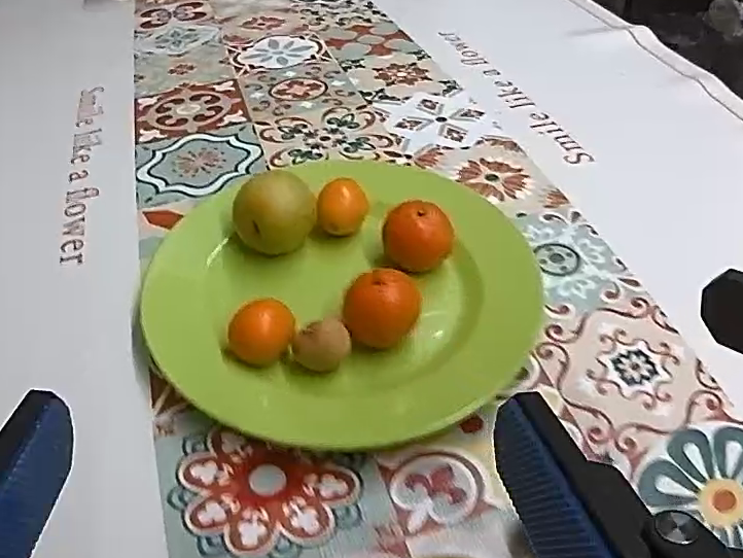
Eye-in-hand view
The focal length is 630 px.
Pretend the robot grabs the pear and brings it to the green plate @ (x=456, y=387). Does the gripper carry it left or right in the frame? Right.
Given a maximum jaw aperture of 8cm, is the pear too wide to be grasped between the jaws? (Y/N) N.
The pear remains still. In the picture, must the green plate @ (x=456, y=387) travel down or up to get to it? Up.
